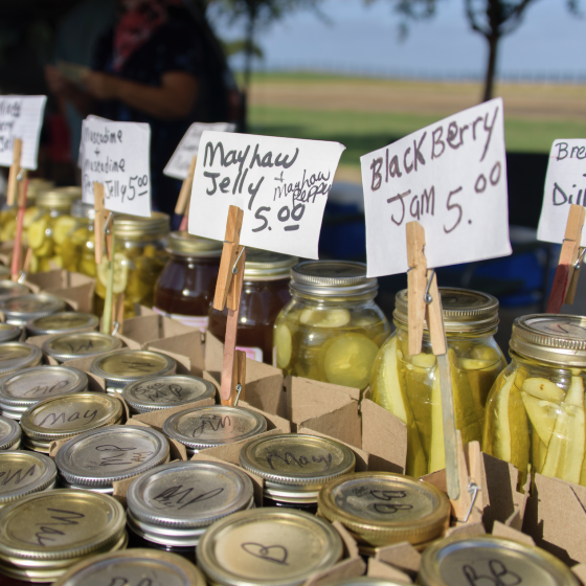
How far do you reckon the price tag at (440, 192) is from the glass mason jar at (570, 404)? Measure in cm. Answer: 13.8
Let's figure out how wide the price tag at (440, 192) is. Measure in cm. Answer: 12.1
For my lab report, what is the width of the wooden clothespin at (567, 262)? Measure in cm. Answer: 1.3
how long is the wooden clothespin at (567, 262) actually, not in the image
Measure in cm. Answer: 7.3
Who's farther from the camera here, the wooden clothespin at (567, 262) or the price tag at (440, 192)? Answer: wooden clothespin
